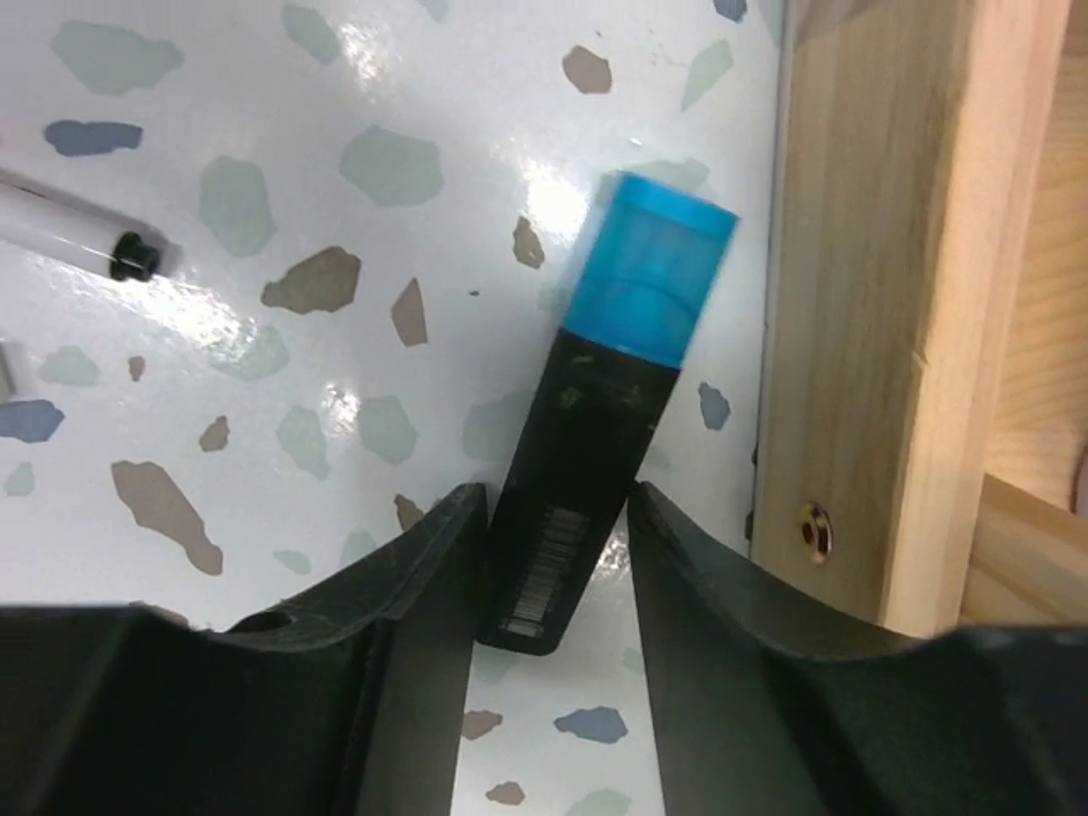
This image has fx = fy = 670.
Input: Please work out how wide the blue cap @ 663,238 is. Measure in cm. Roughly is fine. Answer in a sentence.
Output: The real-world width of the blue cap @ 663,238 is close to 2 cm.
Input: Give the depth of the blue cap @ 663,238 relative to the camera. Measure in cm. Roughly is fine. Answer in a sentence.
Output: The distance between the camera and the blue cap @ 663,238 comes out to 12 cm.
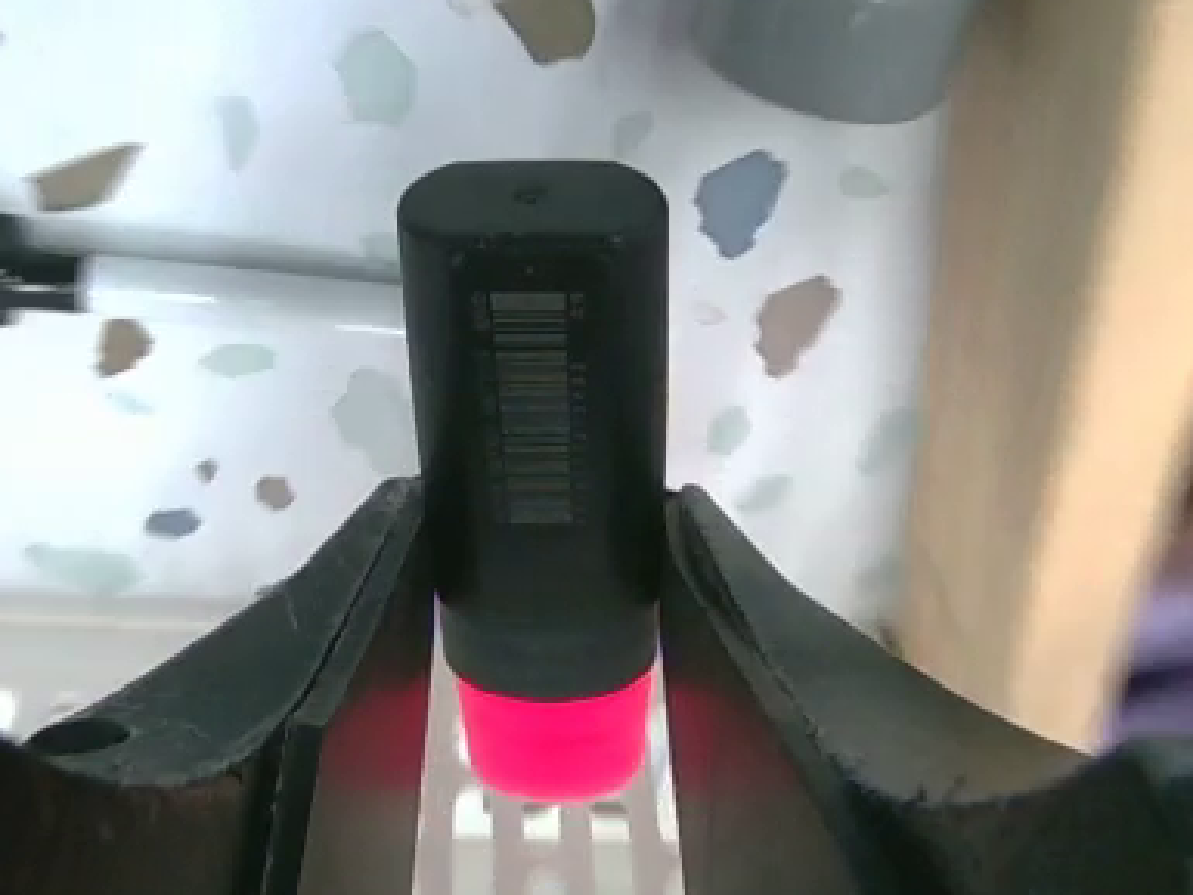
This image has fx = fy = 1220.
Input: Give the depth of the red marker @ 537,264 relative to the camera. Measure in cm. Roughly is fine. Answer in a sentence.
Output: The distance between the camera and the red marker @ 537,264 comes out to 11 cm.
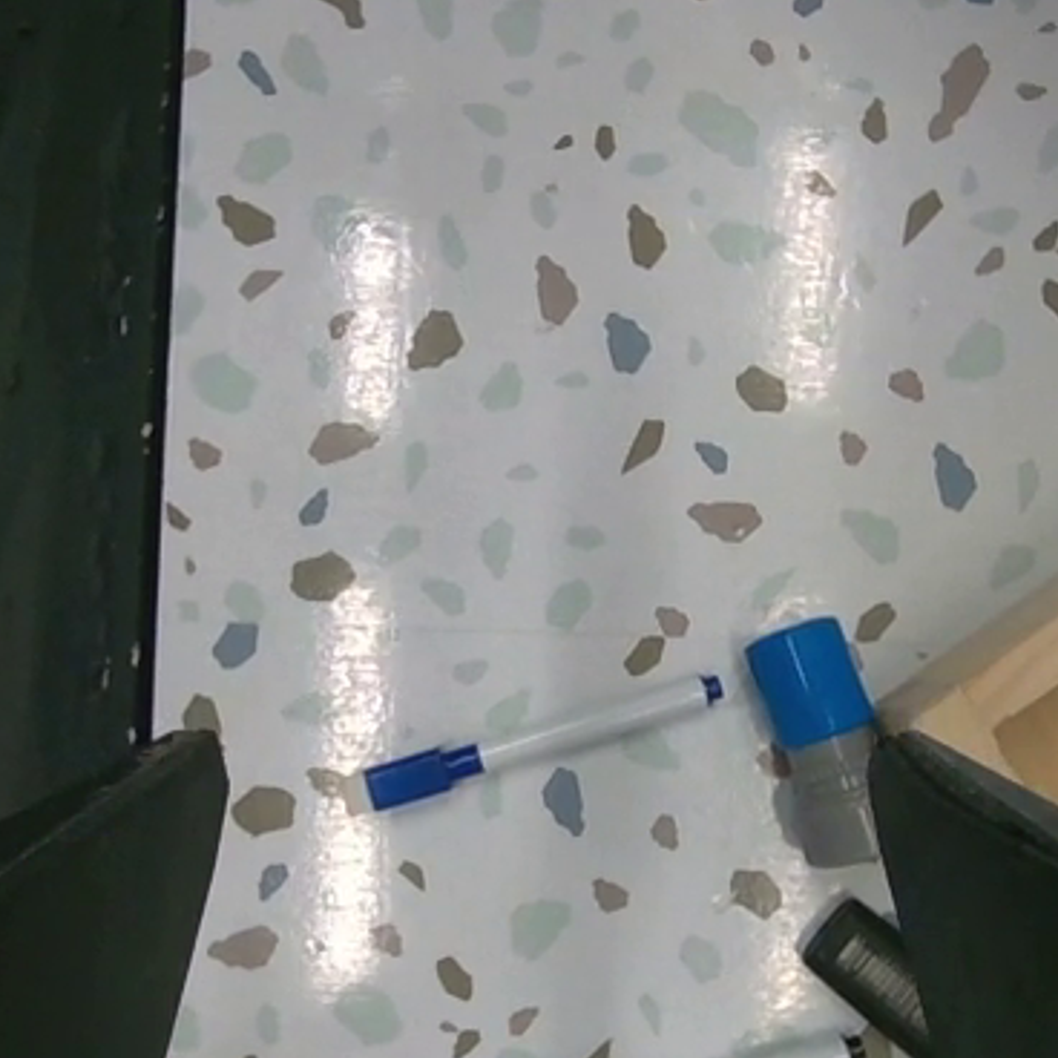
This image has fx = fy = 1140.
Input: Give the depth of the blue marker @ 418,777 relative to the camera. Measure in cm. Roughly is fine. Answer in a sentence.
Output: The distance between the camera and the blue marker @ 418,777 comes out to 32 cm.
